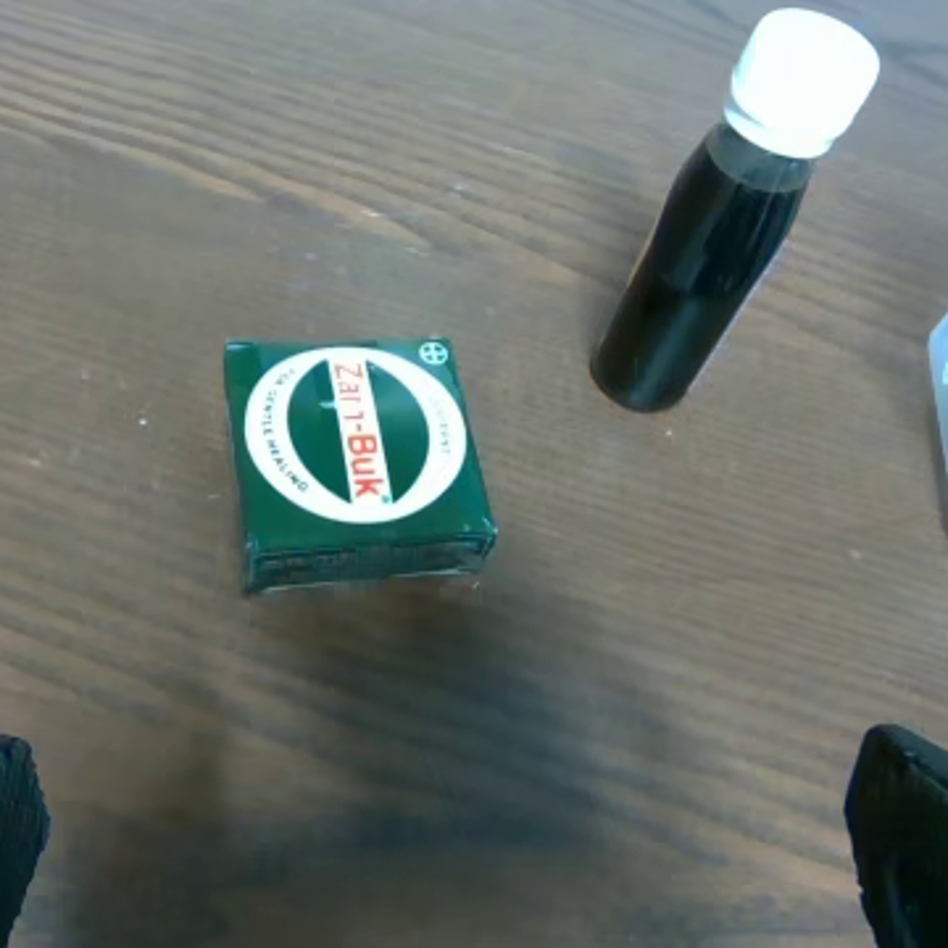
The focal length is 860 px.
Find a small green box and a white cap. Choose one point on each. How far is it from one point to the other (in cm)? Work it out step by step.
Small green box: at (362, 496), depth ~ 20.6 cm
White cap: at (807, 67), depth ~ 19.4 cm
Difference across the image ~ 14.2 cm
Depth difference = 20.6 - 19.4 = 1.2 cm
Straight-line distance = sqrt(difference across the image**2 + depth difference**2) = sqrt(14.2**2 + 1.2**2) = 14.3 cm
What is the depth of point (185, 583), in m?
0.214
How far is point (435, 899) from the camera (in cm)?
18.3
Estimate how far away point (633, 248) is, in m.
0.318
